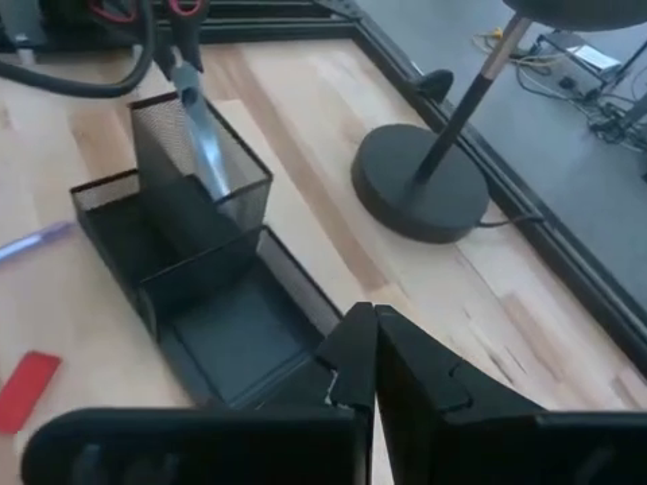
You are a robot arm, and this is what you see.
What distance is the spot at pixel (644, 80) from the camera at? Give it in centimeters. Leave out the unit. 267.8
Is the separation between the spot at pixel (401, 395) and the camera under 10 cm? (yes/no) yes
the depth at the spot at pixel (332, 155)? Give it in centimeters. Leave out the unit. 48.0
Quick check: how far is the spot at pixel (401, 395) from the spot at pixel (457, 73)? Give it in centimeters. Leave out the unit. 273.7
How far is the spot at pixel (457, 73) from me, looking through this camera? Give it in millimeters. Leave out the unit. 2507
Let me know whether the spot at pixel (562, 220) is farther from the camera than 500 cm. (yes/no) no
